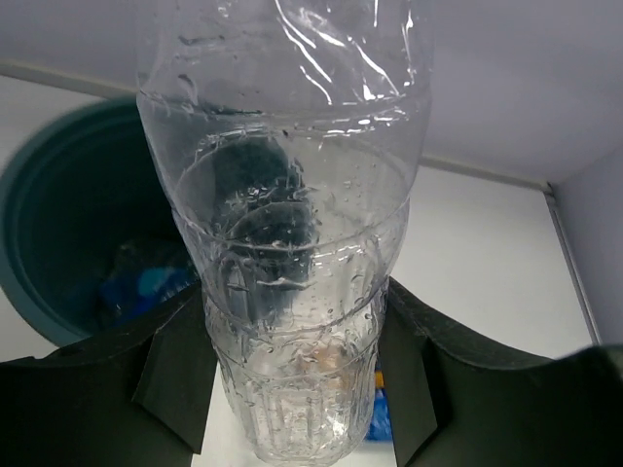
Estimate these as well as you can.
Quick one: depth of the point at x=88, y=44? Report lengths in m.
0.556m
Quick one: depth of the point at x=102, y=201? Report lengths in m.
0.382m
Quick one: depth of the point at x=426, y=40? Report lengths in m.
0.553m
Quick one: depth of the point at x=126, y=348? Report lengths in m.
0.077m
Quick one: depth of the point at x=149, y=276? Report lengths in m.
0.451m
